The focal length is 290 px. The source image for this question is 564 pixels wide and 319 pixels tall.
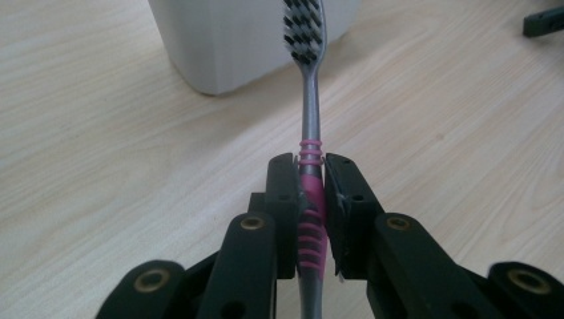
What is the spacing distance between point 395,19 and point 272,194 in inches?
9.97

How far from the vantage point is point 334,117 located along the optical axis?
21.4 centimetres

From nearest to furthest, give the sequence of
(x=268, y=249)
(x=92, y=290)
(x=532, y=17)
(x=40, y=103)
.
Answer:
(x=268, y=249), (x=92, y=290), (x=40, y=103), (x=532, y=17)

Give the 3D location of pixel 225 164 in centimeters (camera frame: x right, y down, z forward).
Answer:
(-3.7, 0.3, 18.9)

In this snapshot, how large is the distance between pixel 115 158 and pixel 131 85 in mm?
55

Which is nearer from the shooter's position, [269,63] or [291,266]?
[291,266]

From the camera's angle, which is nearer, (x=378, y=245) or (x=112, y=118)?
(x=378, y=245)

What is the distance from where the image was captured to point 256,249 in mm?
62

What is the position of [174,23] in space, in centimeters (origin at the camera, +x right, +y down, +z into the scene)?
(-5.6, -7.1, 15.0)

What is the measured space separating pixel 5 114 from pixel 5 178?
0.04 meters

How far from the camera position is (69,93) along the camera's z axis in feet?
0.63

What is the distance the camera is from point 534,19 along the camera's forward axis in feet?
0.86

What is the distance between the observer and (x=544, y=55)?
27.6 centimetres

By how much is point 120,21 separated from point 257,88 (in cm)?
11.7

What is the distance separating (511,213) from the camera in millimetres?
206

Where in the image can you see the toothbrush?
[309,120]

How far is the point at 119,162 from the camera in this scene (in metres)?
0.18

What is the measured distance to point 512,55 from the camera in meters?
0.27
